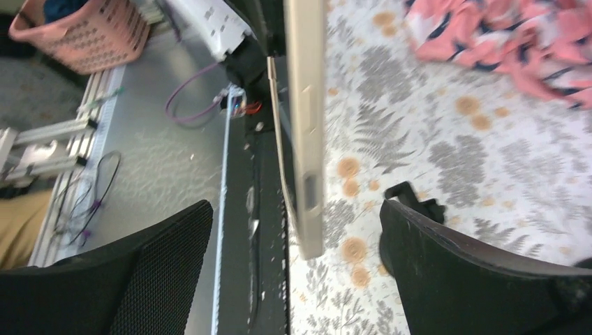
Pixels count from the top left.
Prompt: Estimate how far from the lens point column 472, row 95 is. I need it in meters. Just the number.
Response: 0.537

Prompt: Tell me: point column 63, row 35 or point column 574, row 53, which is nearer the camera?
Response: point column 574, row 53

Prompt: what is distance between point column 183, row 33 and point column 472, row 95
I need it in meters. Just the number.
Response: 0.741

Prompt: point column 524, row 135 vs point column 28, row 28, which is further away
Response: point column 28, row 28

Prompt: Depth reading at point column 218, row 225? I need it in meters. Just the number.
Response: 0.567

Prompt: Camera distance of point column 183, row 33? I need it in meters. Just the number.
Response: 0.834

